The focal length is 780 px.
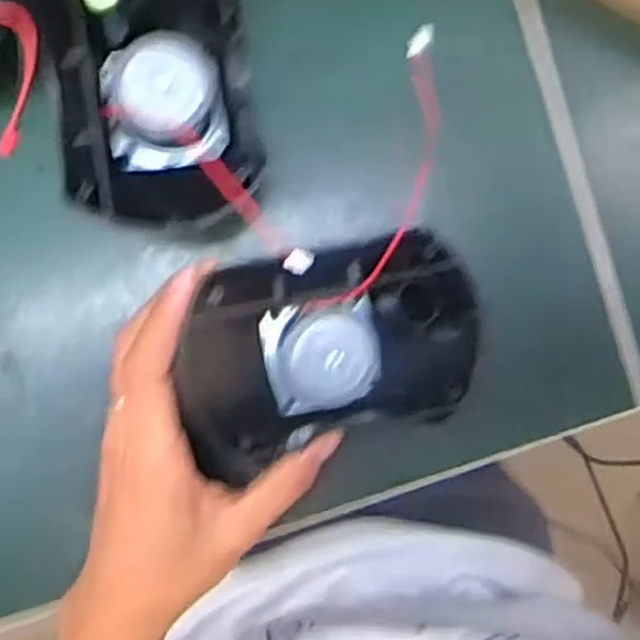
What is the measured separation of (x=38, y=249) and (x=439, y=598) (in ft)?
1.089

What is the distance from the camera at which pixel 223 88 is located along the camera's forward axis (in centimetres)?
37.2

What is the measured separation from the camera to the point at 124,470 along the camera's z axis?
0.339 meters

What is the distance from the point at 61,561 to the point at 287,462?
0.147 meters

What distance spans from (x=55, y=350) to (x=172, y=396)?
0.350 feet

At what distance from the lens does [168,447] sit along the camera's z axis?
0.326m

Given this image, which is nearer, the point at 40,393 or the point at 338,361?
the point at 338,361

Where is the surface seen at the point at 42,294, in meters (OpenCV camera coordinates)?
(-0.141, -0.013, 0.400)

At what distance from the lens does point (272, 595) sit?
522 mm

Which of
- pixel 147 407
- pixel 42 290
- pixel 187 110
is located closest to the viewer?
pixel 147 407

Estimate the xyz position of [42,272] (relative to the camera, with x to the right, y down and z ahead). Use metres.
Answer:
(-0.141, -0.024, 0.399)

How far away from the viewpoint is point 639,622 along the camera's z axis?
3.780ft

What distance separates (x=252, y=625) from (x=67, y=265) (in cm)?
27.1

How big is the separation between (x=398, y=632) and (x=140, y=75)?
0.333 m

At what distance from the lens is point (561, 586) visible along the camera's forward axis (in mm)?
553

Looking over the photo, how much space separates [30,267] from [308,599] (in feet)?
0.950

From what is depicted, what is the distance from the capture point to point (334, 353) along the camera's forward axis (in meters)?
0.358

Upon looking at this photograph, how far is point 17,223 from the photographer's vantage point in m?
0.396

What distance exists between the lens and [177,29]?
1.193 feet

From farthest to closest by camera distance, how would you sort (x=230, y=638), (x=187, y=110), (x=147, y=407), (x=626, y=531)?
(x=626, y=531), (x=230, y=638), (x=187, y=110), (x=147, y=407)

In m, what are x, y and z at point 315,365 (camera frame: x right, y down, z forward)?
(-0.002, 0.021, 0.358)

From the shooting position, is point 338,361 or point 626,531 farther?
point 626,531

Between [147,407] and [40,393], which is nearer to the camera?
[147,407]
